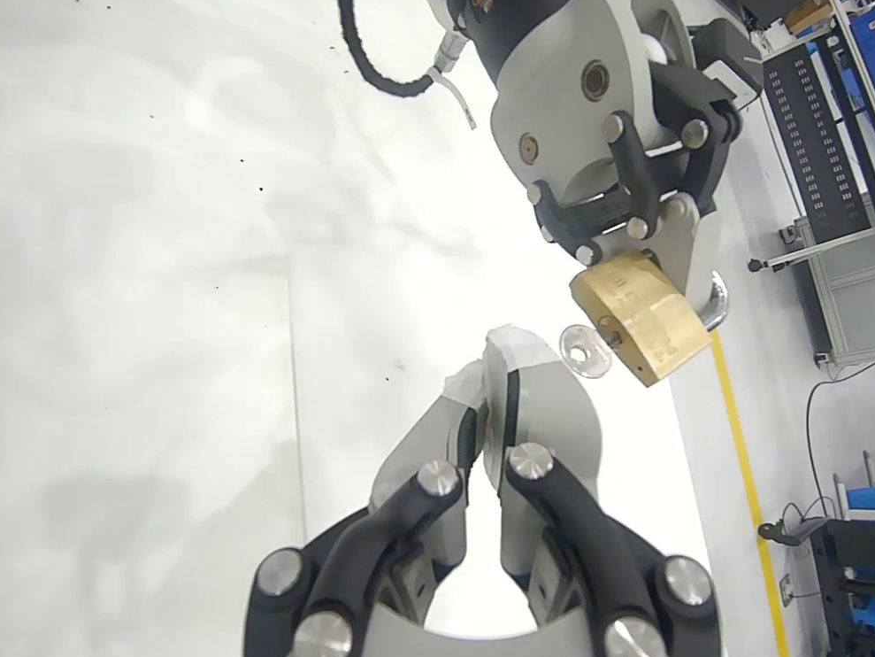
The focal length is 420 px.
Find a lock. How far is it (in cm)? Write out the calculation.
Position in the image: (640, 318)
Endpoints: (601, 262), (680, 366)
Apparent size = sqrt((680 - 601)^2 + (366 - 262)^2) = 131 px
Physical size ≈ 4.7 cm
Distance = focal length * physical size / apparent size = 420 * 4.7 / 131 = 15.1 cm
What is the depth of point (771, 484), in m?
2.006
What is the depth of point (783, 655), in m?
1.761
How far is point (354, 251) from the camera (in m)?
0.315
